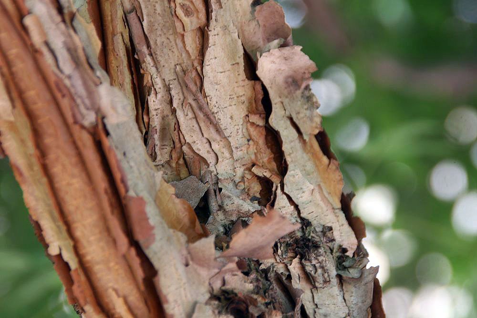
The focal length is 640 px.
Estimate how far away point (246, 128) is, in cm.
44.8
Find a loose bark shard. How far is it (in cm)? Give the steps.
Position in the image: (259, 236)
Opposite edges: (221, 256), (287, 220)
Span in pixels = √((287 - 221)² + (256 - 220)²) = 75 px
Actual span ≈ 4.8 cm
Depth = focal length · actual span / span in pixels = 640 · 4.8 / 75 = 41.0 cm
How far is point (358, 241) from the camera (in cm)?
46.0
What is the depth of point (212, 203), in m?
0.462
